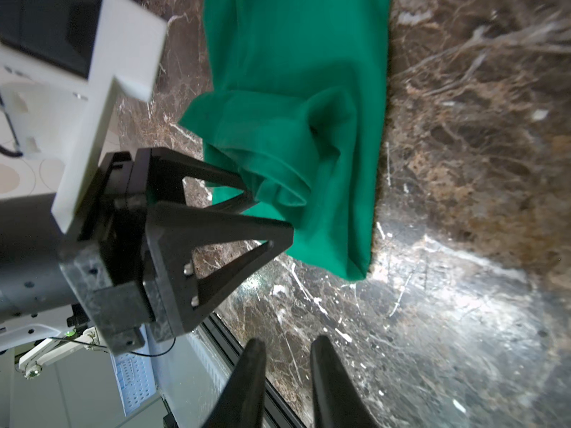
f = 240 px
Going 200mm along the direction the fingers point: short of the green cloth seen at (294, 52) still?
Nope.
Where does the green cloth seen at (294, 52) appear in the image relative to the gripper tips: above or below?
Above.
